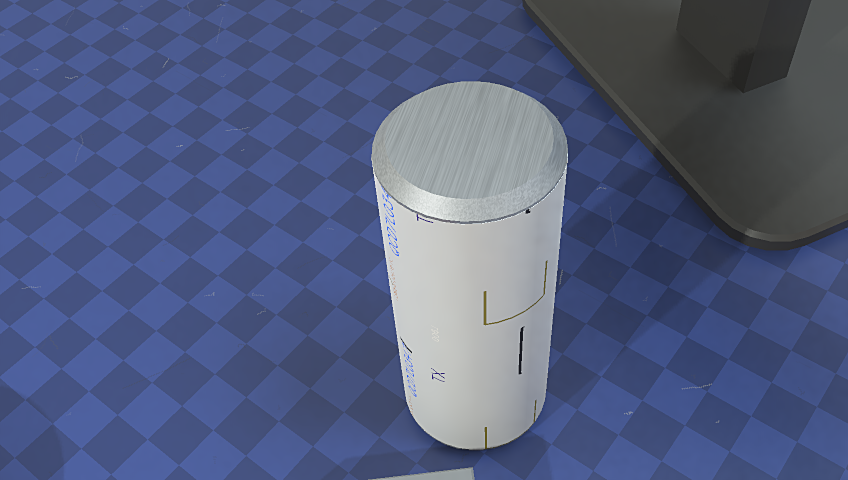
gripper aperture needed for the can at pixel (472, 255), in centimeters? 5.0cm
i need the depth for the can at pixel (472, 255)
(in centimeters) 23.8cm
